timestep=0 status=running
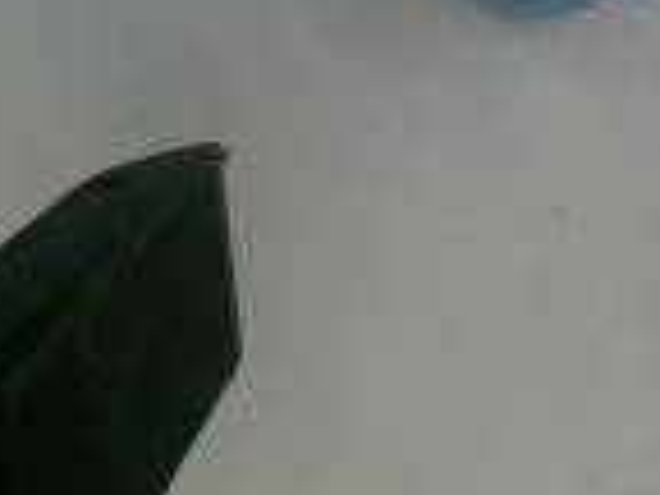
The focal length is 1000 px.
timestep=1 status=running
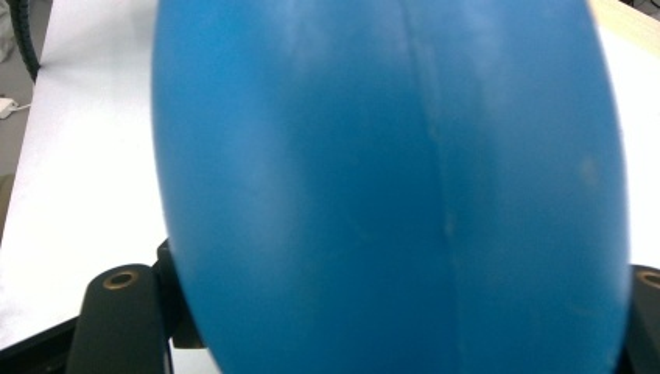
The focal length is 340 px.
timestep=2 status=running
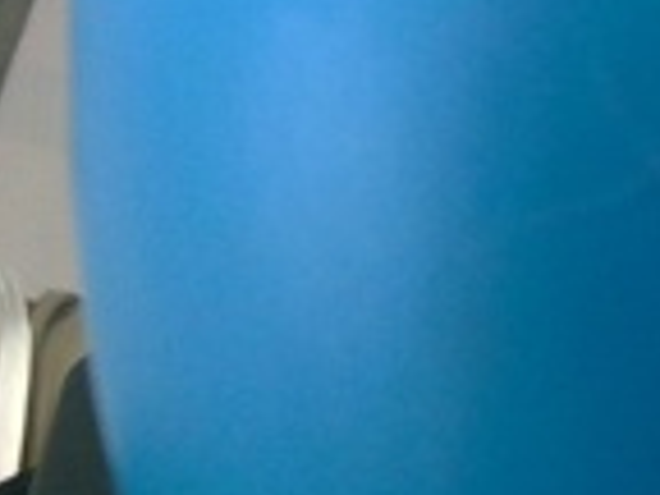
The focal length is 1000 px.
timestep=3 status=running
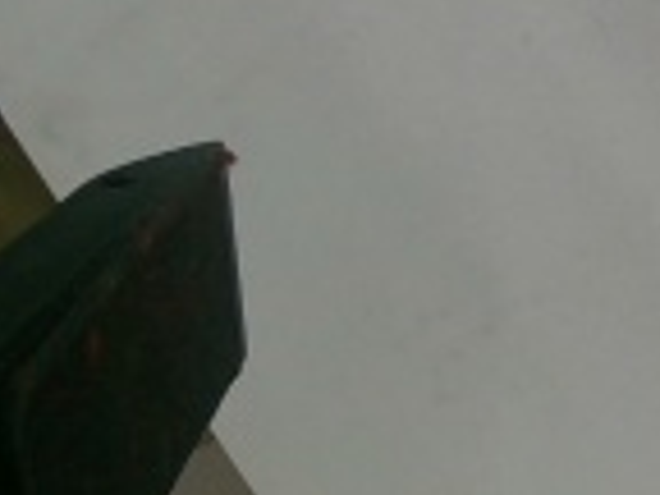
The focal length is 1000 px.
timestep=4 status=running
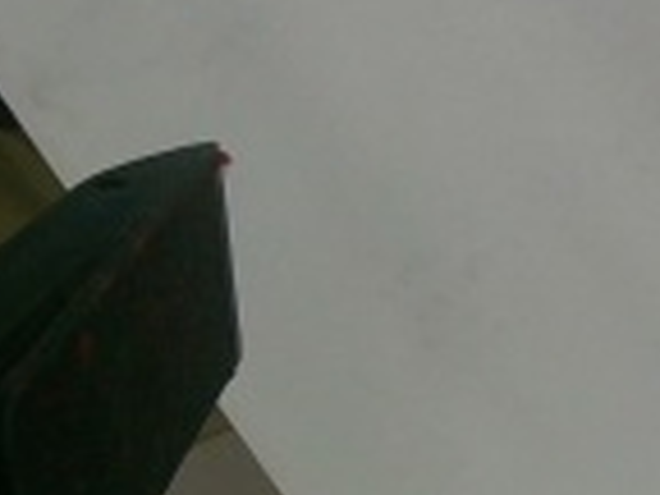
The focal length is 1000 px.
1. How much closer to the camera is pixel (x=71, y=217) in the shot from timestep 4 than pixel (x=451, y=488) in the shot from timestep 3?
8.0 inches
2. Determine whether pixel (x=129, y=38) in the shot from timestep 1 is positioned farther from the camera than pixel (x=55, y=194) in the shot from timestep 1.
Yes
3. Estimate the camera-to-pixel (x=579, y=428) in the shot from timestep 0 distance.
11.3 inches
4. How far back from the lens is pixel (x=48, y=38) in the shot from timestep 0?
11.3 inches
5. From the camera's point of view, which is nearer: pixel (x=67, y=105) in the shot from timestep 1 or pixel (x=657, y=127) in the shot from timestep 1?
Pixel (x=657, y=127) in the shot from timestep 1
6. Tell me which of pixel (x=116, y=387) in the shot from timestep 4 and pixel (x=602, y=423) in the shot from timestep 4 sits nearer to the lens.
Pixel (x=116, y=387) in the shot from timestep 4
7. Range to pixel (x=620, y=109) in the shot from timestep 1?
9.7 inches
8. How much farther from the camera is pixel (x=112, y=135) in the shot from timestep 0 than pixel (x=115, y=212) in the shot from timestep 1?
2.7 inches
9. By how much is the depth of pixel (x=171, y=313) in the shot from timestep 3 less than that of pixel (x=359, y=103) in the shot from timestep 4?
7.9 inches
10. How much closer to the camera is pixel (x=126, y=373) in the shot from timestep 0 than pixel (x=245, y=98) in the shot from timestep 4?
8.6 inches
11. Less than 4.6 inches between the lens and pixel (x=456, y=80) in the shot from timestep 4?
No
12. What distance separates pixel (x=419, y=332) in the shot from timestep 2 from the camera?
2.1 inches
